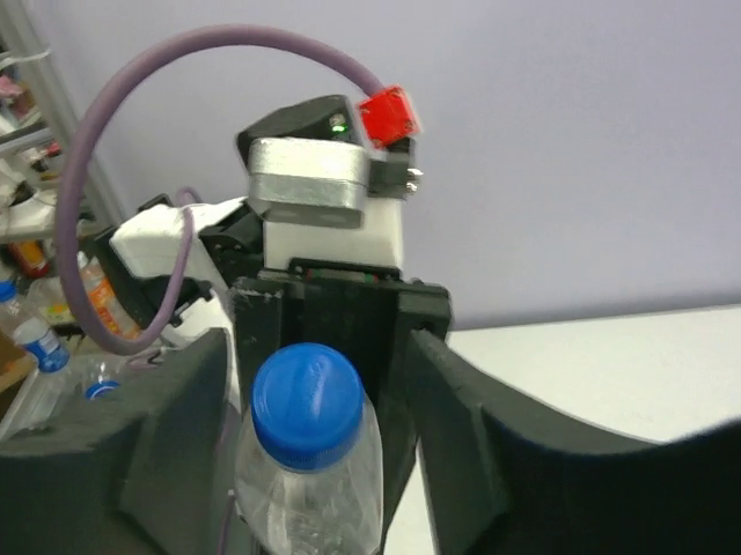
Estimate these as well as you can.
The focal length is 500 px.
Of the bottle @ (x=308, y=456) and the red connector, which has the smaller depth?
A) the red connector B) the bottle
Answer: B
Ignore everything else; how wide is the red connector?
A) 3.4 centimetres B) 1.8 centimetres
Answer: B
